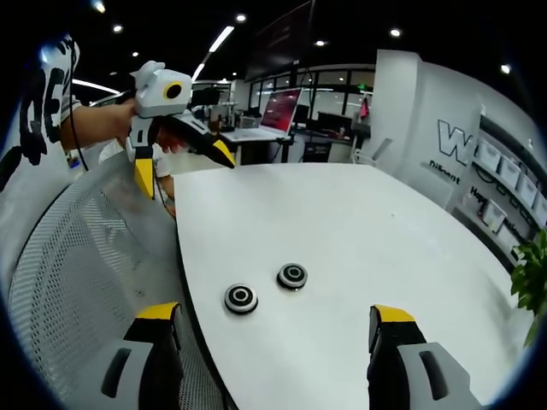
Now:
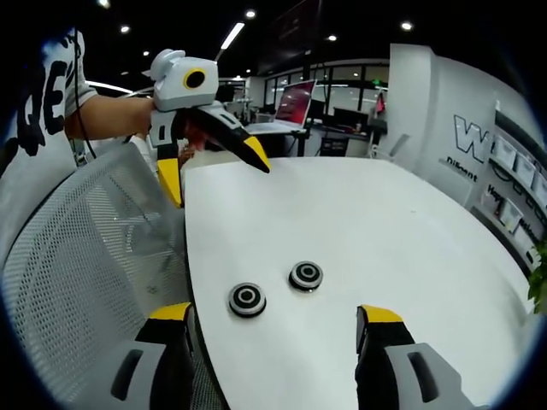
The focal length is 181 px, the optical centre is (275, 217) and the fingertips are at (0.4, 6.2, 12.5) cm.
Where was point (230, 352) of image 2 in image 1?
[228, 346]
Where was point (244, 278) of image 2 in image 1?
[236, 278]
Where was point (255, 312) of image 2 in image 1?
[248, 309]
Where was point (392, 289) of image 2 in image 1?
[375, 288]
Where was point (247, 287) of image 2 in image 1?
[241, 287]
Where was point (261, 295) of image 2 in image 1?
[253, 294]
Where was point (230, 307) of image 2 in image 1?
[225, 305]
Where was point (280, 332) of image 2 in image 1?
[271, 329]
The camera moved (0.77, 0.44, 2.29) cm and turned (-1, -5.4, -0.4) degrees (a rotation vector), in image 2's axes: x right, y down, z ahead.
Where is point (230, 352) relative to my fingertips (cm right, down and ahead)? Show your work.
Match in image 1: (228, 346)
Lens distortion: noticeable, but triangulation still works here
Without the rotation = (228, 346) rotated by (1, 5.4, 0.4) degrees = (245, 339)
Disparity in x = 245 - 230 = 15 px
Pixels from centre = 245 - 275 = -30 px
Depth = (focal length · move right - pixels from centre · move ahead) / disparity = (181 · 0.77 - (-30) · 2.29) / 15 = (139.37 - (-68.7)) / 15 = 208.07 / 15 = 13.9 cm
Right of the camera ≈ -4.5 cm
Down from the camera ≈ 13.4 cm
Offset = (right, down, depth) - fingertips = (-4.5, 13.4, 13.9) - (0.4, 6.2, 12.5) = (-4.9, 7.2, 1.4) cm
If I closed now, would that point be between the fingertips? no
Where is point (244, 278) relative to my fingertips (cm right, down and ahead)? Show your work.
Match in image 1: (236, 278)
Lens distortion: small
Without the rotation = (236, 278) rotated by (1, 5.4, 0.4) degrees = (253, 273)
Disparity in x = 253 - 244 = 9 px, too small to triangulate
Depth ≈ 22.9 cm
Right of the camera ≈ -4.2 cm
Down from the camera ≈ 8.1 cm
Offset = (right, down, depth) - fingertips = (-4.2, 8.1, 22.9) - (0.4, 6.2, 12.5) = (-4.6, 1.9, 10.4) cm
If I closed now, would that point be between the fingertips? no
